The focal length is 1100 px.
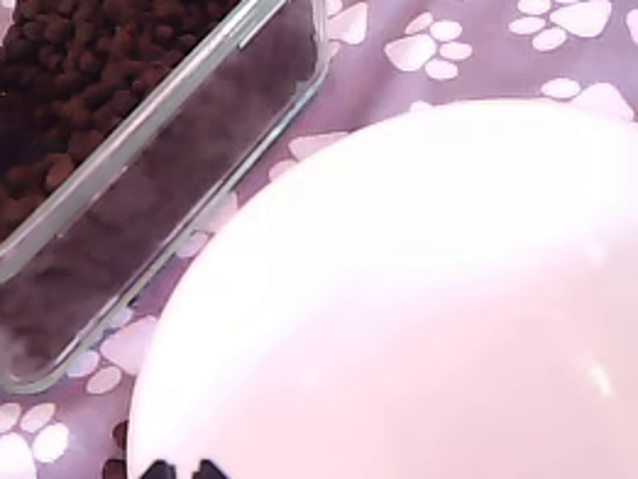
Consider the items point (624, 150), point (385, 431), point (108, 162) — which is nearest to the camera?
point (624, 150)

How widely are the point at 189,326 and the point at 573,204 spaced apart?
86 millimetres

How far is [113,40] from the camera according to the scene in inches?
14.12

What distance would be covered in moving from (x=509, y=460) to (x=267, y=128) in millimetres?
161

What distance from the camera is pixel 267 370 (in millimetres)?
257

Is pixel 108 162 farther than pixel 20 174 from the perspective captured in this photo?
No

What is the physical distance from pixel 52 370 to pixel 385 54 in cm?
16.6

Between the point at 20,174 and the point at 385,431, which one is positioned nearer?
the point at 385,431

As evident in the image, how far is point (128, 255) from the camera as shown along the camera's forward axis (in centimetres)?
32.1

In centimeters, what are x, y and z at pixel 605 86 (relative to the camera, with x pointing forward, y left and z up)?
(36.8, -8.9, 4.8)

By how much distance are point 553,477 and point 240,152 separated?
0.16 m

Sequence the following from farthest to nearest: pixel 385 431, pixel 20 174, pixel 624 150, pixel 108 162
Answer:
1. pixel 20 174
2. pixel 108 162
3. pixel 385 431
4. pixel 624 150

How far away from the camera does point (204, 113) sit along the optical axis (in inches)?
12.84

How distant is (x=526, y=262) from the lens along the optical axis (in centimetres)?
24.6

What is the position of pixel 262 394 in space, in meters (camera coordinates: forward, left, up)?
(0.254, 0.013, -0.036)

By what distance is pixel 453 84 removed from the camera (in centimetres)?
38.1

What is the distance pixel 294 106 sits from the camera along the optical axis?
14.65 inches

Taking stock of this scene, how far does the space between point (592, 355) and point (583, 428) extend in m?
0.01

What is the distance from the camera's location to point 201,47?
31.6cm

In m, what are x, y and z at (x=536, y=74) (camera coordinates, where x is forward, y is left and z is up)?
(0.378, -0.070, 0.054)

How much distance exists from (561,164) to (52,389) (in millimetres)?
163

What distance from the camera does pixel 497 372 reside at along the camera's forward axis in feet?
0.80

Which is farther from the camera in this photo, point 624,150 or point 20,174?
point 20,174
